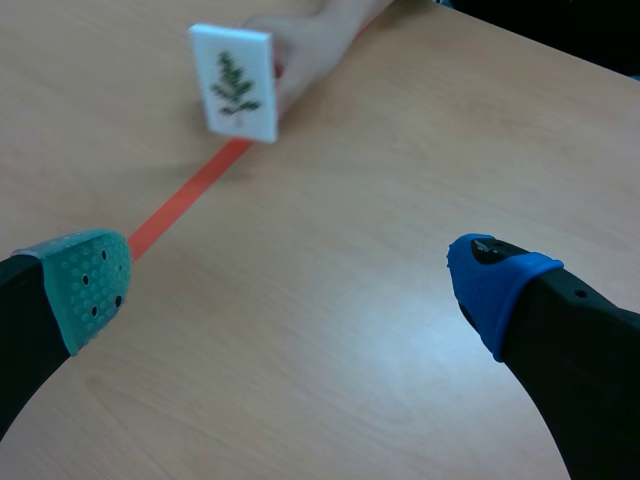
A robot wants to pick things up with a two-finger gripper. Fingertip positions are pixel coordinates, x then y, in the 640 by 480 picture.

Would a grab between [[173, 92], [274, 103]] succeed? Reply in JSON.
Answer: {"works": false, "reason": "misses"}

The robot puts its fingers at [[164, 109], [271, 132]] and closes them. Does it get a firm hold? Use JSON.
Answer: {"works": false, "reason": "misses"}

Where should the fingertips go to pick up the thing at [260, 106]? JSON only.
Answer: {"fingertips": [[187, 60], [281, 73]]}

